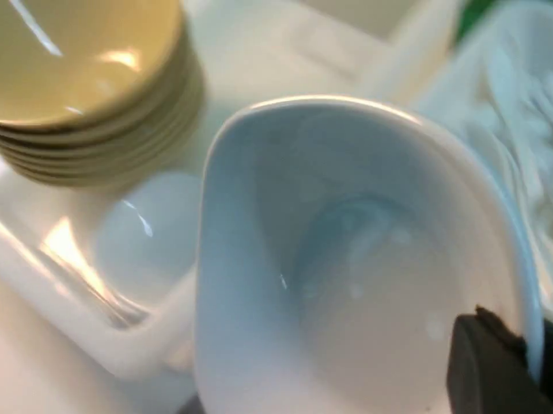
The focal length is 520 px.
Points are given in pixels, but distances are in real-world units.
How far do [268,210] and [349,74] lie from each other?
1.432 feet

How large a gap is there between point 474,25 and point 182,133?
0.943ft

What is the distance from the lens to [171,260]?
471 mm

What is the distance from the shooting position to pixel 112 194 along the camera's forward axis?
53.1 cm

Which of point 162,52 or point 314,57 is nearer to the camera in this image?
point 162,52

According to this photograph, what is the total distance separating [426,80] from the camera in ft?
1.51

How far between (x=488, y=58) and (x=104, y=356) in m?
0.41

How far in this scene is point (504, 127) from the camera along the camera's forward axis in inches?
17.59

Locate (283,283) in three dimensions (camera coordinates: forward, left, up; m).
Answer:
(0.175, -0.002, -0.026)

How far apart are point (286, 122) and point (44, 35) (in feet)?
1.49

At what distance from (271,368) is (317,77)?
1.498ft

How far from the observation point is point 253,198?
0.17 meters

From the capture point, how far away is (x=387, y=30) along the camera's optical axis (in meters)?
0.59

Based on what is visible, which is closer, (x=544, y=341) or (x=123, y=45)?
(x=544, y=341)

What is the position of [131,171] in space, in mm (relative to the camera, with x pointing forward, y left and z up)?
(479, 130, 32)

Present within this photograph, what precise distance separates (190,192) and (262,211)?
13.46 inches

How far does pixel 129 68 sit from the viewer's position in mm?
509

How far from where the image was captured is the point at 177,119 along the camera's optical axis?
0.48 m

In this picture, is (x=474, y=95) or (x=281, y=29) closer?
(x=474, y=95)

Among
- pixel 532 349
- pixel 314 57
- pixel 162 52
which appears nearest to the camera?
pixel 532 349

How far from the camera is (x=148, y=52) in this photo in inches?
19.23

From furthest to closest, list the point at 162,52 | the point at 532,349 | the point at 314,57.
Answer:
the point at 314,57
the point at 162,52
the point at 532,349

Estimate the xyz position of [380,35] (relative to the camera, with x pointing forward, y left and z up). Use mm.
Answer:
(590, -118, 194)
